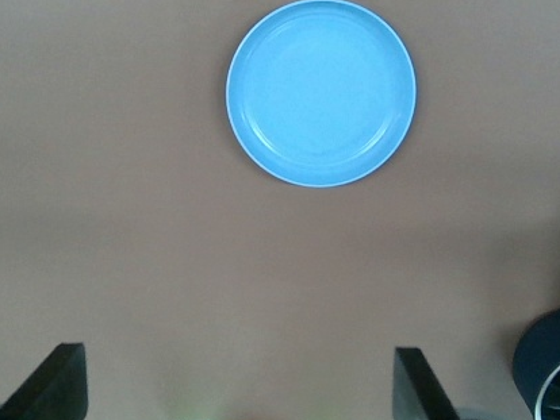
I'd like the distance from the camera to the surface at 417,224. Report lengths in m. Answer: 0.606 m
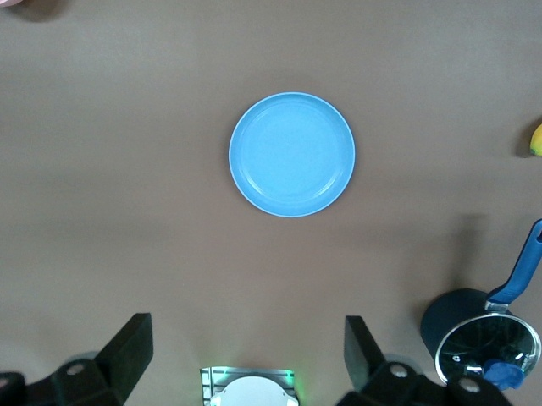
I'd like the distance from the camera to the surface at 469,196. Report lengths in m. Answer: 0.546 m
